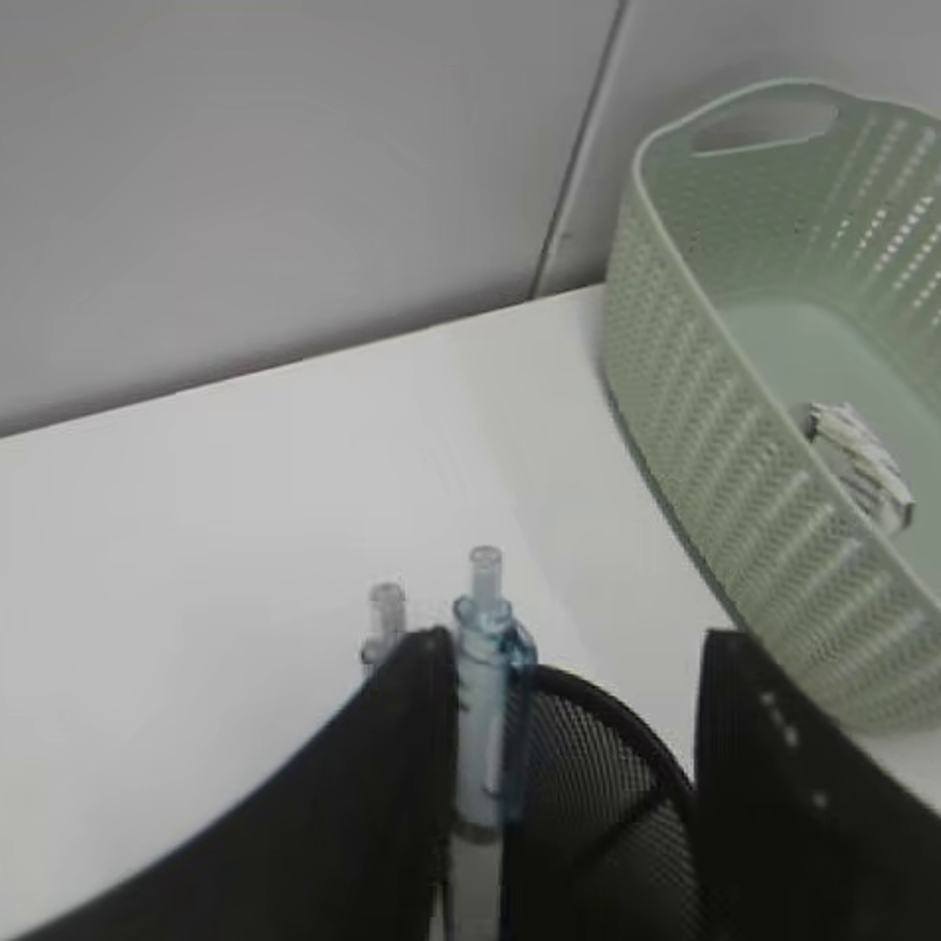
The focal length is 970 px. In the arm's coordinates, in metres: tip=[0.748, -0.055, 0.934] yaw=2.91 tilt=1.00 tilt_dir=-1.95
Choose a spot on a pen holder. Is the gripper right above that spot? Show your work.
Pen holder: pixel (596, 833)
Where the gripper would land: (421, 917)
Gap right in the picture ≈ 0.024 m
Gap up in the picture ≈ 0.003 m
Picture right, in the arm's axes = (cos(yaw), sin(yaw)) = (cos(2.91), sin(2.91)) = (-0.973, 0.230)
Picture up, in the arm's axes = (-sin(yaw), cos(yaw)) = (-0.230, -0.973)
Move = gap right * picture right + gap up * picture up = 0.024 * (-0.973, 0.230) + 0.003 * (-0.230, -0.973) = (-0.024, 0.003) m
Target = tip + move = (0.748, -0.055) + (-0.024, 0.003) = (0.724, -0.052) m
Distance to move = sqrt((-0.024)^2 + 0.003^2) = 0.024 m
Lined up (within 0.02 m)? 0.024 >= 0.02, so no
